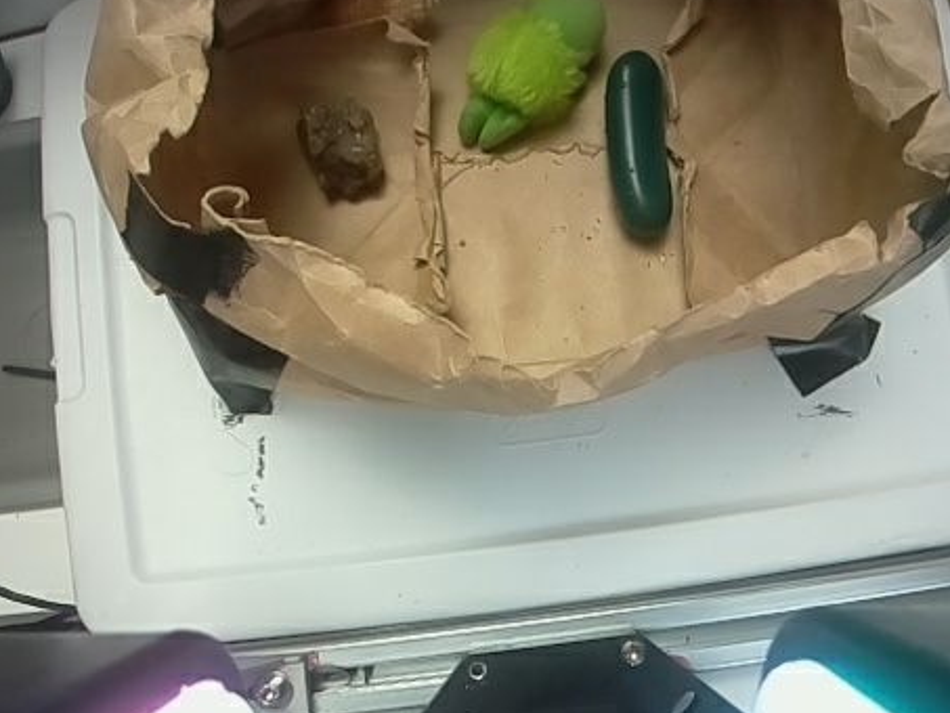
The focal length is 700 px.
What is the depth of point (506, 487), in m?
0.282
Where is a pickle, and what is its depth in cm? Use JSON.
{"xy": [638, 143], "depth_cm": 27.5}
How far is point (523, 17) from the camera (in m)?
0.270
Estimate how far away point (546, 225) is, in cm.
29.5
